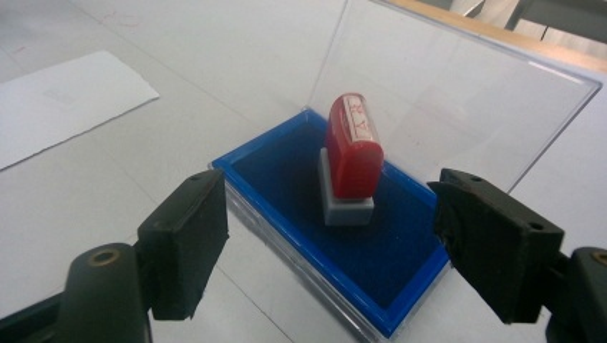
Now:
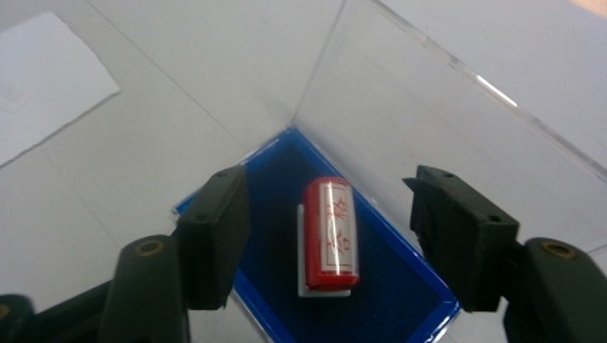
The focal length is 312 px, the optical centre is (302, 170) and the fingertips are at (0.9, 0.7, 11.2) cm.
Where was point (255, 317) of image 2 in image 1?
[290, 238]
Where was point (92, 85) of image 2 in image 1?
[135, 93]
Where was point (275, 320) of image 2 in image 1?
[307, 242]
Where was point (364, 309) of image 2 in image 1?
[387, 233]
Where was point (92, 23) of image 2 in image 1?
[137, 57]
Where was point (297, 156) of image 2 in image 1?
[312, 129]
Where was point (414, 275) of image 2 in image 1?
[428, 208]
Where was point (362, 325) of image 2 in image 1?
[388, 245]
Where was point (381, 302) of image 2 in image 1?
[402, 228]
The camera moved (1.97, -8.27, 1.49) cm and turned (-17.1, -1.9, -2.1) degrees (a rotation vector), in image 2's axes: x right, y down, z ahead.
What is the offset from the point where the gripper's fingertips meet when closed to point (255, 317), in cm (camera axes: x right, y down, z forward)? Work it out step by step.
In image 1: (290, 238)
Lens distortion: small
Corrected for the turn = (290, 238) rotated by (17.1, 1.9, 2.1) degrees = (300, 143)
Parallax in y = 143 - 317 = -174 px
Pixels from centre = 143 - 170 = -27 px
Depth = (focal length · move down - pixels from centre · move ahead) / parallax = (312 · (-8.27) - (-27) · 1.49) / (-174) = (-2580.24 - (-40.23)) / (-174) = -2540.01 / (-174) = 14.6 cm
Right of the camera = (x - centre x) · depth / focal length = (255 - 302) · 14.6 / 312 = -2.2 cm
Down from the camera = (y - centre y) · depth / focal length = (317 - 170) · 14.6 / 312 = 6.9 cm
Offset = (right, down, depth) - fingertips = (-2.2, 6.9, 14.6) - (0.9, 0.7, 11.2) = (-3.1, 6.2, 3.4) cm
Between the fingers? no
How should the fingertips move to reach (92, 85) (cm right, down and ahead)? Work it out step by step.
In image 1: (135, 93)
Lens distortion: small
Corrected for the turn = (135, 93) rotated by (17.1, 1.9, 2.1) degrees = (132, -22)
Parallax in y = -22 - 85 = -107 px
Pixels from centre = -22 - 170 = -192 px
Depth = (focal length · move down - pixels from centre · move ahead) / parallax = (312 · (-8.27) - (-192) · 1.49) / (-107) = (-2580.24 - (-286.08)) / (-107) = -2294.16 / (-107) = 21.4 cm
Right of the camera ≈ -14.6 cm
Down from the camera ≈ -6.0 cm
Offset = (right, down, depth) - fingertips = (-14.6, -6.0, 21.4) - (0.9, 0.7, 11.2) = (-15.5, -6.7, 10.2) cm
Between the fingers? no
